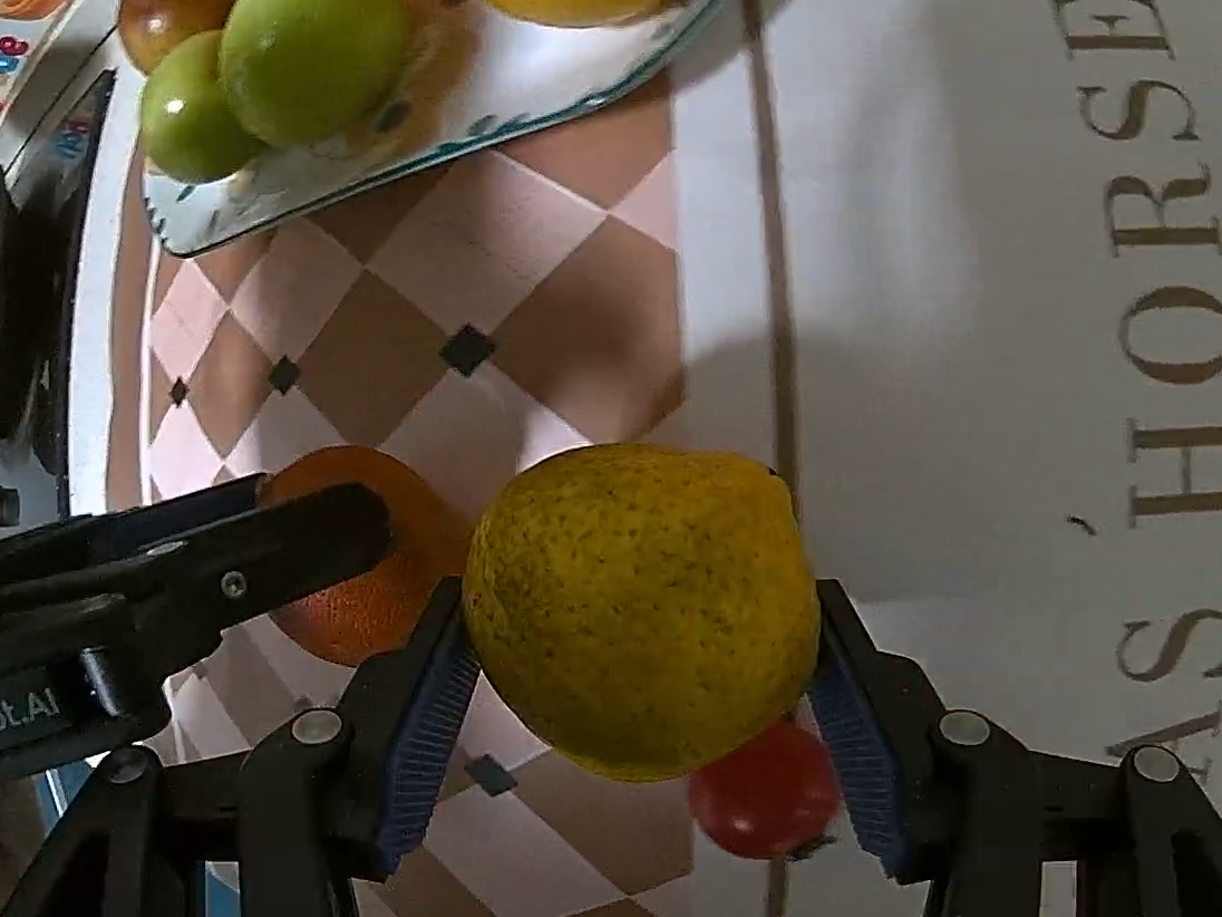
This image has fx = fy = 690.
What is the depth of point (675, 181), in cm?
15.5
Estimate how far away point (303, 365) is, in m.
0.208
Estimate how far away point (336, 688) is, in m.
0.202
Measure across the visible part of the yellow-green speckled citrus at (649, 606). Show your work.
True span ≈ 4.8 cm
Endpoints: (479, 653), (806, 563)
Span in the image = √((806 − 479)² + (653 − 563)²) = 339 px
